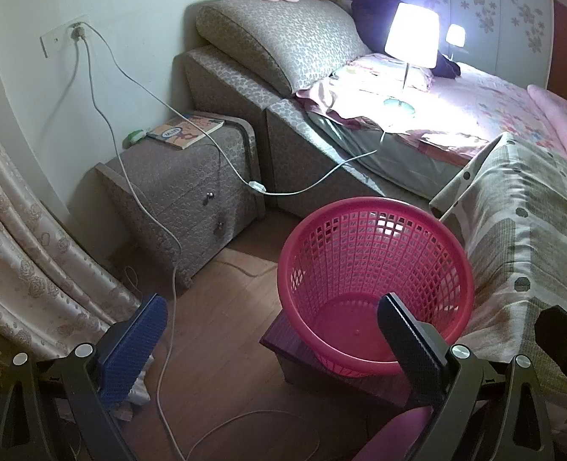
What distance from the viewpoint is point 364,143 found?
73.0 centimetres

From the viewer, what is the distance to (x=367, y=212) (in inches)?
12.59

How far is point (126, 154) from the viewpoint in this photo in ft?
2.451

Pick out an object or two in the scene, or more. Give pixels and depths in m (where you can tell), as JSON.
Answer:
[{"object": "book", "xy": [186, 131], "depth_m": 0.799}, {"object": "wall socket", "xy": [77, 31]}, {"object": "dark purple stool", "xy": [314, 349], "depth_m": 0.201}]

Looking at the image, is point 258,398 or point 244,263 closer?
point 258,398

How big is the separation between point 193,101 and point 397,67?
0.912 meters

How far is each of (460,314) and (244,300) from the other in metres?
0.729

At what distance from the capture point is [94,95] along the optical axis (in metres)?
0.621

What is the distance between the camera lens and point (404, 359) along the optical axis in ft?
0.275

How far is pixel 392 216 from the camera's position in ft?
1.030

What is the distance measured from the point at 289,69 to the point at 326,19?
539mm

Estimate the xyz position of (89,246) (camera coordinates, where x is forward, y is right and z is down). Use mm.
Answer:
(712, -657, 57)

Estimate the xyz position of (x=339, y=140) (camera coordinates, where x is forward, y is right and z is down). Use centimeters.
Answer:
(76.7, 17.6, -27.5)

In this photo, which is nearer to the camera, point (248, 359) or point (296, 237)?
point (296, 237)

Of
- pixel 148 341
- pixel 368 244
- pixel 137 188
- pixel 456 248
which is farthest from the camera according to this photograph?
pixel 137 188

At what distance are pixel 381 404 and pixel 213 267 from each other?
769 millimetres

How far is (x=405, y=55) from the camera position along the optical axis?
0.566 metres

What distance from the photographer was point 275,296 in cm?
85.2
